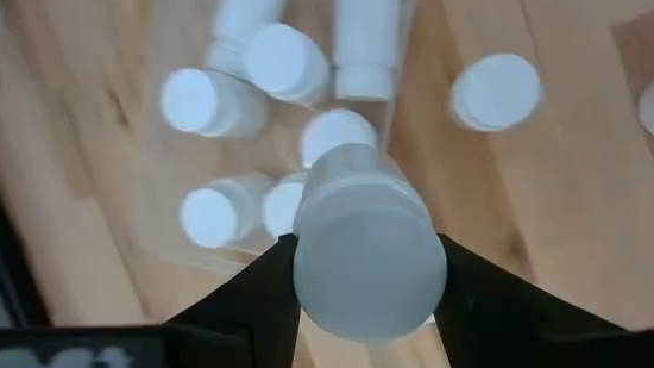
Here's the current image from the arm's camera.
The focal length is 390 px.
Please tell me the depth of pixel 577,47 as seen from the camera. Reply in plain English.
Maybe 23.8 cm.
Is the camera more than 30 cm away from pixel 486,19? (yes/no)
No
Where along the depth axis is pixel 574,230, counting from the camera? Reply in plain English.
25.1 cm from the camera.
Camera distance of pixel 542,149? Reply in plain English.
Maybe 24.9 cm.
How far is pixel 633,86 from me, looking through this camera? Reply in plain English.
Somewhere near 23.4 cm.
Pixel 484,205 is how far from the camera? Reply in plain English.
Around 26.1 cm.
